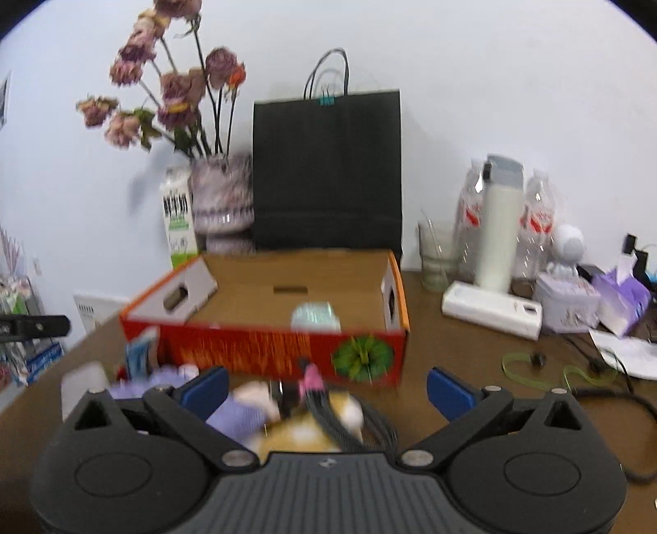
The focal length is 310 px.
Question: Would you say pixel (124, 201) is behind pixel (515, 229), depth-wise, from the camera's view?
Answer: yes

Question: How much farther into the scene does pixel (511, 116) lie than pixel (467, 510), in cm?
Answer: roughly 38.8 cm

Question: I'd like the distance from the camera to pixel (483, 208). Answer in cm.
Answer: roughly 40.9 cm

